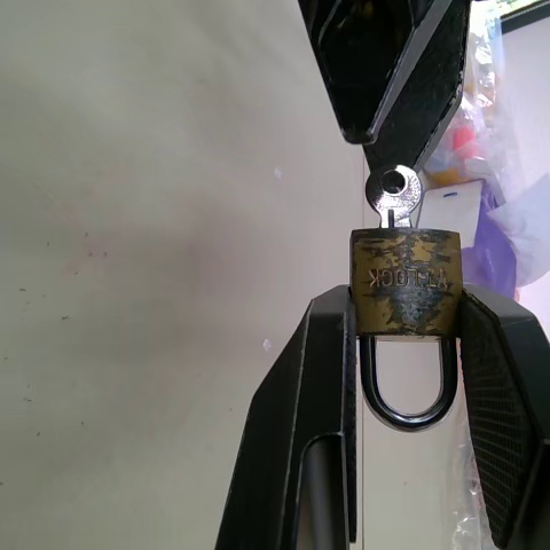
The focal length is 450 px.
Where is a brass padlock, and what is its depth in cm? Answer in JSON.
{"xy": [408, 282], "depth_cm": 9.4}
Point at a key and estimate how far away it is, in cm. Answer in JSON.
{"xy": [395, 189], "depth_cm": 10.6}
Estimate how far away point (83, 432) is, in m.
0.122
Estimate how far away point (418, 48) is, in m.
0.089
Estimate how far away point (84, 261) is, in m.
0.134
